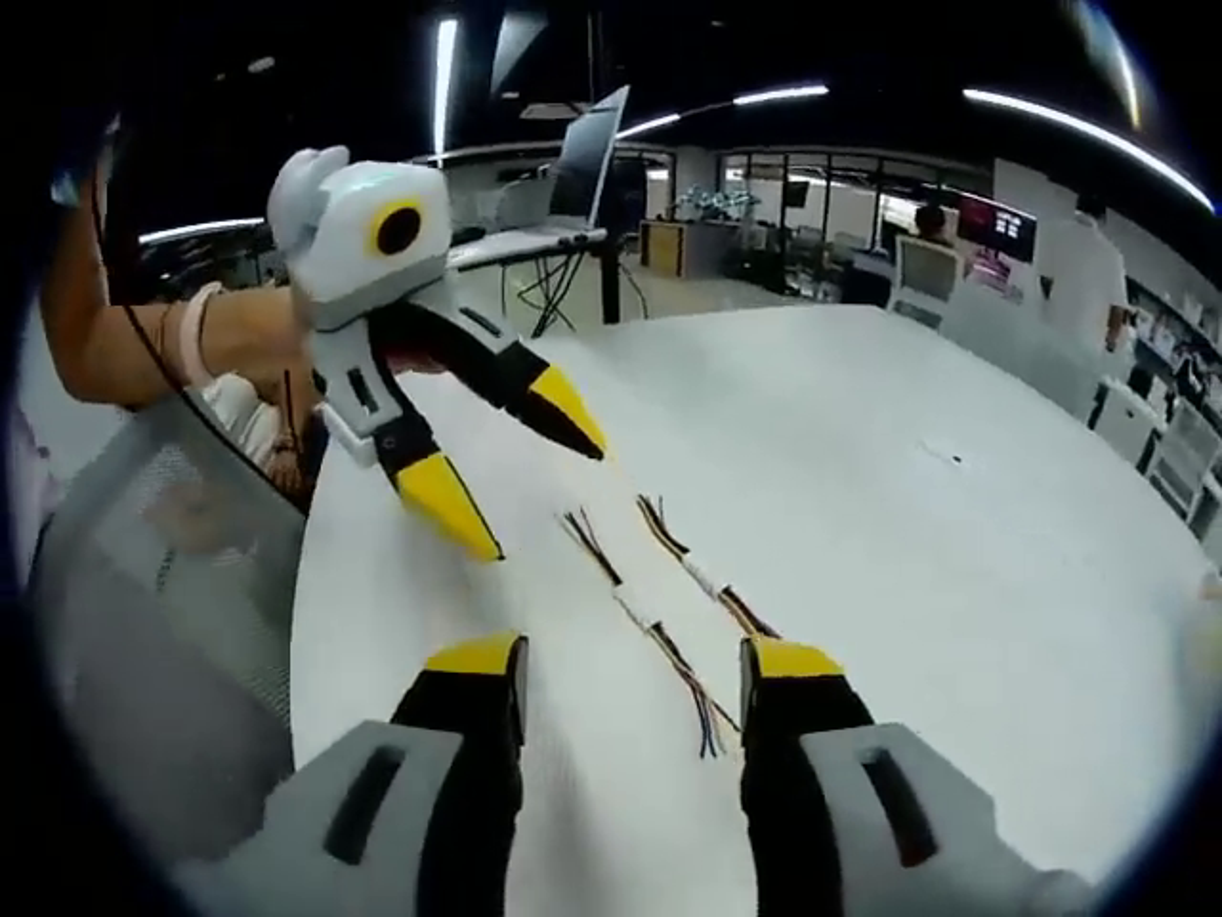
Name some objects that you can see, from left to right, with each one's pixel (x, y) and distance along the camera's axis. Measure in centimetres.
- white office chair: [522, 203], 440.8 cm
- computer monitor: [579, 172], 56.3 cm
- wire bundle: [711, 713], 16.6 cm
- wire bundle: [724, 595], 22.1 cm
- computer monitor: [795, 193], 369.7 cm
- computer monitor: [892, 230], 335.4 cm
- white office chair: [928, 276], 162.5 cm

